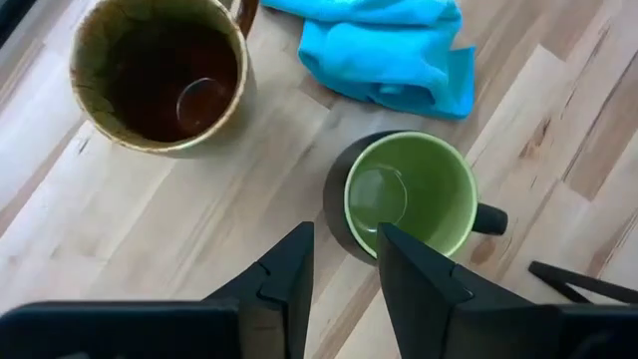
Would a gripper entering from the right border of the photo reach the brown mug near [159, 69] sooner than one entering from the left border?
1: no
2: yes
1
If the green mug near [409, 195] were stacked directly on top of the brown mug near [159, 69], which way would the green mug near [409, 195] have to shift sideways in the image: left or right?
1: right
2: left
2
